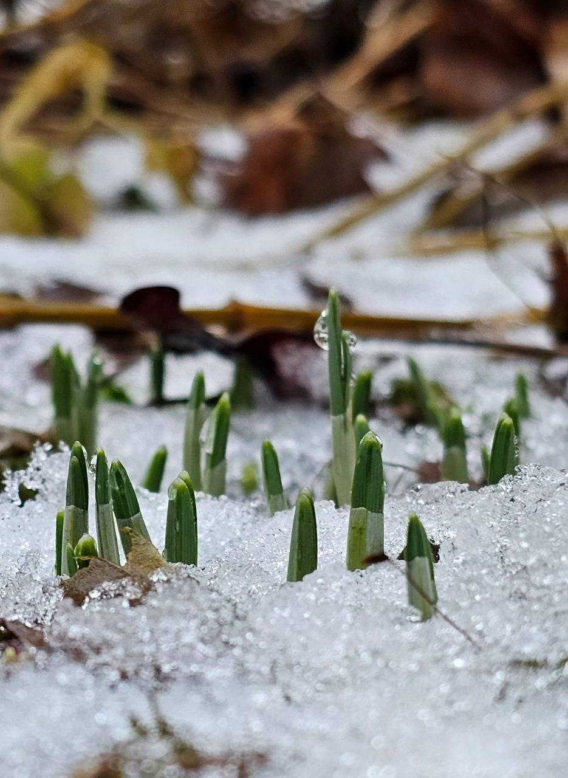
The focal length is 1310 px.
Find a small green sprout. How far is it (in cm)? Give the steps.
Position in the image: (340, 400)
Endpoints: (334, 289), (345, 504)
Apparent size = sqrt((345 - 334)**2 + (504 - 289)**2) = 215 px
True size ~ 5.5 cm
Depth = focal length * true size / apparent size = 1310 * 5.5 / 215 = 33.5 cm
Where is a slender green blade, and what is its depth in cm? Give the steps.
Position in the image: (194, 430)
Endpoints: (194, 487), (199, 372)
Apparent size = sqrt((199 - 194)**2 + (487 - 372)**2) = 115 px
True size ~ 3.1 cm
Depth = focal length * true size / apparent size = 1310 * 3.1 / 115 = 35.3 cm
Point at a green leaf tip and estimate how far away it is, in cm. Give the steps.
Position in the image: (420, 569)
Endpoints: (414, 514), (424, 620)
Apparent size = sqrt((424 - 414)**2 + (620 - 514)**2) = 106 px
True size ~ 2.2 cm
Depth = focal length * true size / apparent size = 1310 * 2.2 / 106 = 27.2 cm
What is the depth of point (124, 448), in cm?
38.8
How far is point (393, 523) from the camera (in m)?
0.312
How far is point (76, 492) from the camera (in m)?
0.294
